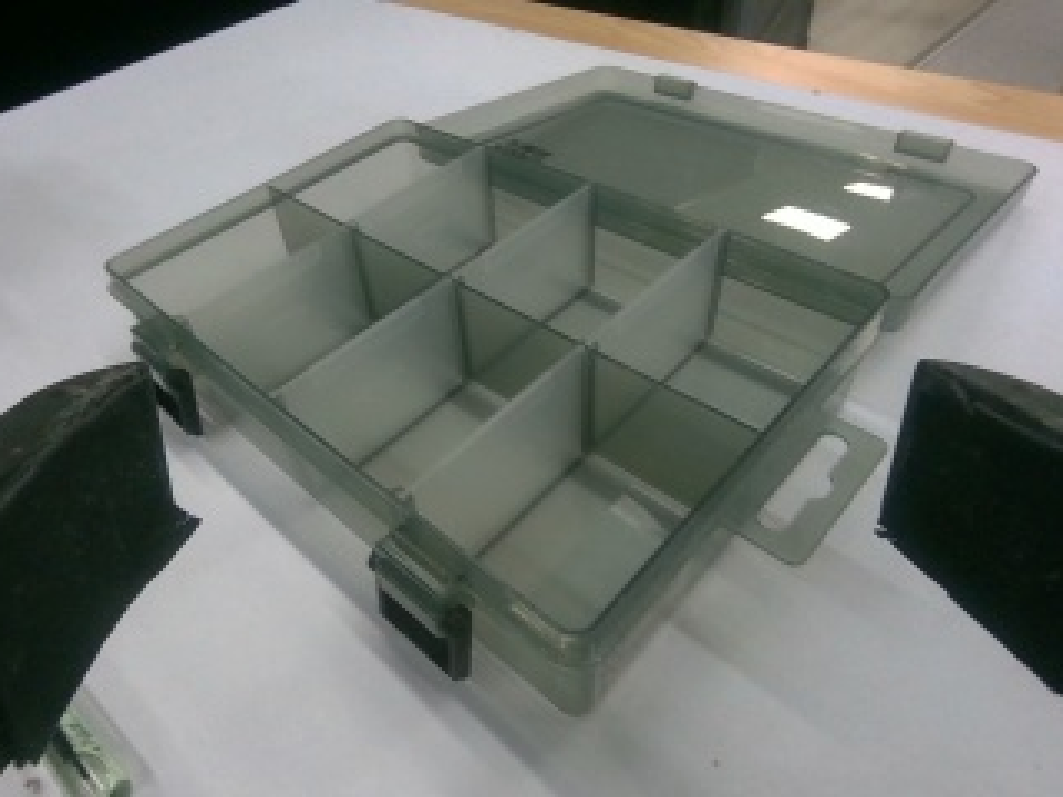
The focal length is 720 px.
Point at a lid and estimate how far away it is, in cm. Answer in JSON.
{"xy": [871, 197], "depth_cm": 28.6}
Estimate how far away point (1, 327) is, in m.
0.29
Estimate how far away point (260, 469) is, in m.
0.22
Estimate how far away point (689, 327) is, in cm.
22.0
